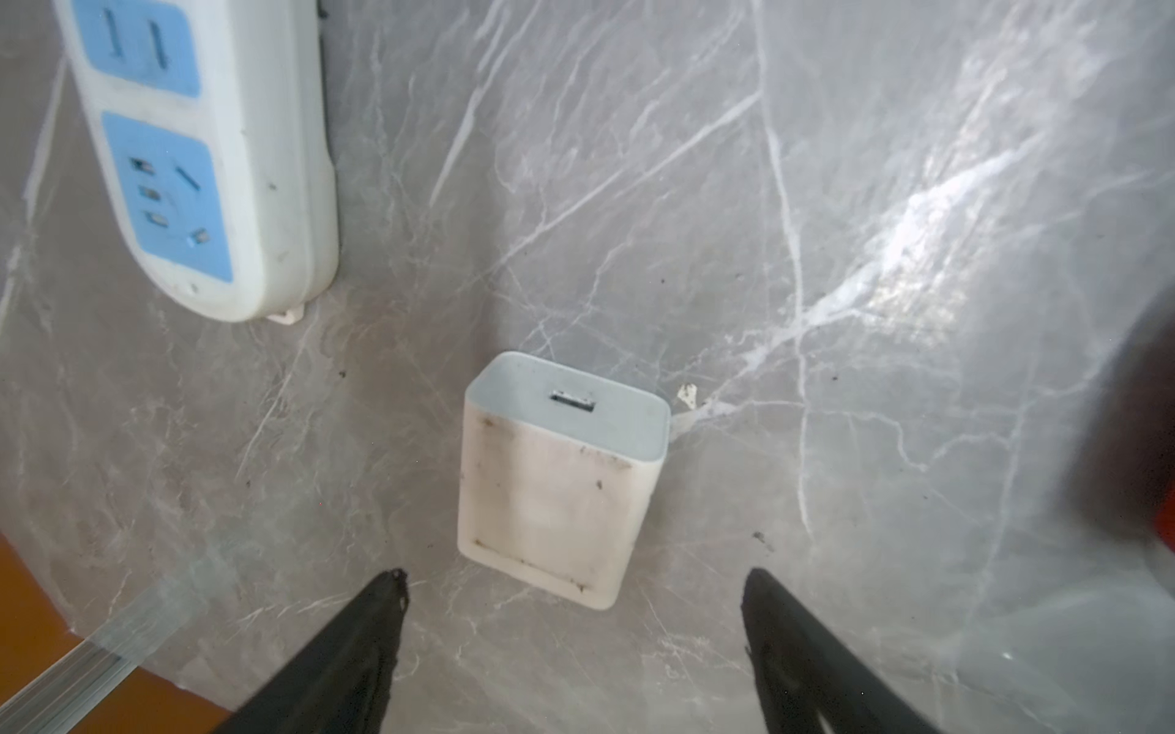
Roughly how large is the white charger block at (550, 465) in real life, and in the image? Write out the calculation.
Physical size ≈ 6.2 cm
Opposite edges: (513, 576), (583, 371)
Size in the image = √((583 − 513)² + (576 − 371)²) = 217 px
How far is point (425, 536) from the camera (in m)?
0.18
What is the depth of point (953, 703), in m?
0.14
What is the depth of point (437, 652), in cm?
22.1
